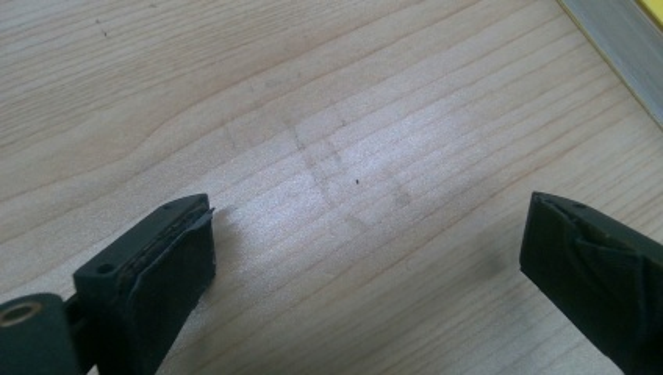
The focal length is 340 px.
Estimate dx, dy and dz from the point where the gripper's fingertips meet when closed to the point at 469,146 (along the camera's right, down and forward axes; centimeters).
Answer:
(3.6, -2.0, 0.1)

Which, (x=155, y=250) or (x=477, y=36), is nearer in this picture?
(x=155, y=250)

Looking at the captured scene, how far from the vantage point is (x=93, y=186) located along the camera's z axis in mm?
103

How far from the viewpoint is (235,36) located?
0.387 ft

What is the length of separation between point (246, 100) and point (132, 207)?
0.159ft

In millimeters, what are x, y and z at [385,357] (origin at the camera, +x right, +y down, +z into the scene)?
(16, 49, 97)

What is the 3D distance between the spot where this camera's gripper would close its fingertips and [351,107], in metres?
0.03

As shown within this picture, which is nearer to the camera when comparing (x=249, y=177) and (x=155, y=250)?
(x=155, y=250)

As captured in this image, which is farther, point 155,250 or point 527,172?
point 527,172

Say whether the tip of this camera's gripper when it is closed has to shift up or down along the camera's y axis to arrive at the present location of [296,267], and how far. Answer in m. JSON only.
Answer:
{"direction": "down", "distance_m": 0.018}

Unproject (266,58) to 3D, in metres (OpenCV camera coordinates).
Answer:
(-0.022, -0.044, 0.117)

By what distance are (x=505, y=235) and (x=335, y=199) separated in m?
0.06

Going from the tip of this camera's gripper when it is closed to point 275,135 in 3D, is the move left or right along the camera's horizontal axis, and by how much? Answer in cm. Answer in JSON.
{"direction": "left", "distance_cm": 2.8}

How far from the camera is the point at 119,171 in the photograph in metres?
0.10

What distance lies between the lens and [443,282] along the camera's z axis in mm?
103

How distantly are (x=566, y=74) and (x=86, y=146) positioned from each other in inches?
6.56

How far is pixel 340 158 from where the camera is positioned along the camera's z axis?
0.11 metres

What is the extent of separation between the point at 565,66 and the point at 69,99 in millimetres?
172

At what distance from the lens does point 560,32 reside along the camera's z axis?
127mm

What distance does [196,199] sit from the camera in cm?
8.2

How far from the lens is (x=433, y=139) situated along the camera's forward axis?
0.11 metres

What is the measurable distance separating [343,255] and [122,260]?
0.06m

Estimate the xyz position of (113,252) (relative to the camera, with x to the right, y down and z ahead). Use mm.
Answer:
(-39, 12, 61)

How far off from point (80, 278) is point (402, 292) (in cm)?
8.0

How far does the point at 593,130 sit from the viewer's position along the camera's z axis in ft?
0.39
